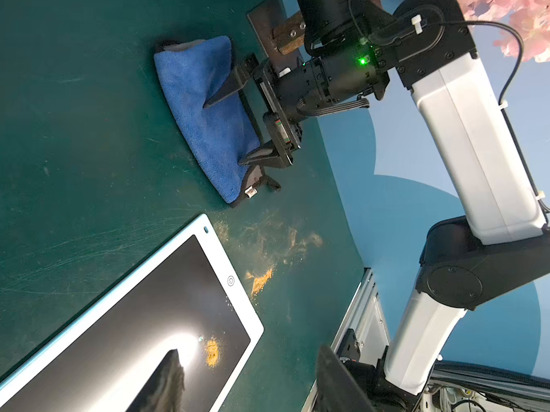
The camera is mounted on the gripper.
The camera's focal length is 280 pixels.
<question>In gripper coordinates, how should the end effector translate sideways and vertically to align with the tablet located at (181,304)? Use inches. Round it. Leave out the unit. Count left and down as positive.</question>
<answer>[+3, +6]</answer>
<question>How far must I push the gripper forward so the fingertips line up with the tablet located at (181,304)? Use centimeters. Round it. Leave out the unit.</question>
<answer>16</answer>
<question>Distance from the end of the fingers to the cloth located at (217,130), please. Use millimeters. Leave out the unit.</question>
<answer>294</answer>
